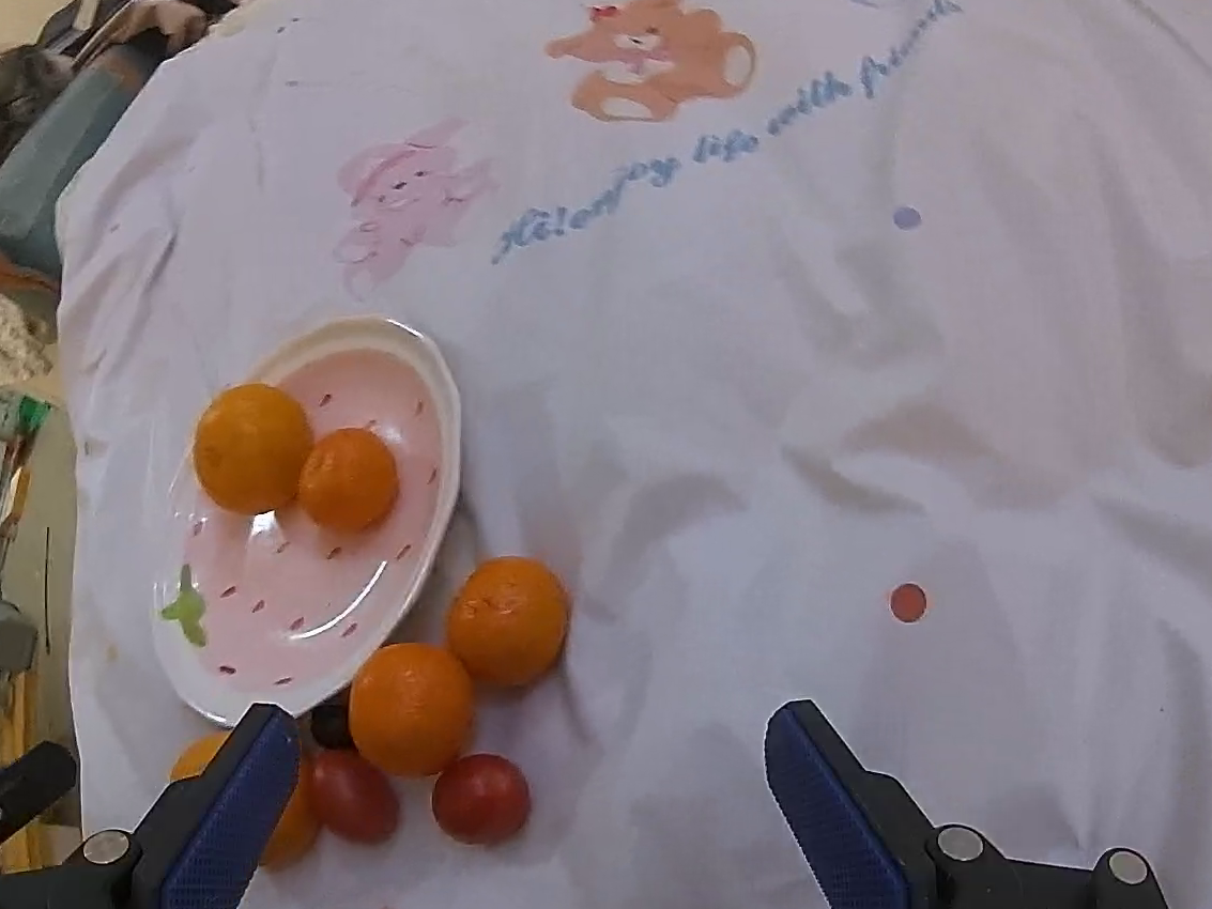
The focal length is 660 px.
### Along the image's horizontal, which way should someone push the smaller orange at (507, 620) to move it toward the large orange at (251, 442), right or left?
left

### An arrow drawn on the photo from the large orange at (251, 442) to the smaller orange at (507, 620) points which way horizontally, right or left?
right

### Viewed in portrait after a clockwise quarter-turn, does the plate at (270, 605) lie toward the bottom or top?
top

